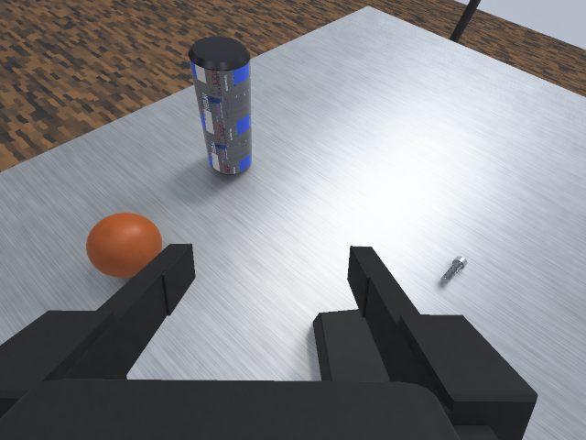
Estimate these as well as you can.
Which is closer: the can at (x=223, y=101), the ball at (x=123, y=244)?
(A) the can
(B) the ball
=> B
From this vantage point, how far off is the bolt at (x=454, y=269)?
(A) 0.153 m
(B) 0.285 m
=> B
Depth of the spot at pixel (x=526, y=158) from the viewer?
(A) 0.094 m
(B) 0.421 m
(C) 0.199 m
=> B
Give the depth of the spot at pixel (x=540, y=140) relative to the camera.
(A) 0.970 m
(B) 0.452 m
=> B
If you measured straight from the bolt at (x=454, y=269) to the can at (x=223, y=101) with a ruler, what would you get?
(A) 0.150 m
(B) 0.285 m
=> B
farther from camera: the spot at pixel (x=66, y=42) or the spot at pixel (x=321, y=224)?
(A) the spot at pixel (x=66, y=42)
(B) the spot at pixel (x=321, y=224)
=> A
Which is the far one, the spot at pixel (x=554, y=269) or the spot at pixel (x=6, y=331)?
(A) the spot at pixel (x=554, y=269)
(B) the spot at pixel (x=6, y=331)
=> A
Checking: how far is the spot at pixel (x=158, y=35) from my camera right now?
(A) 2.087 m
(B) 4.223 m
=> A
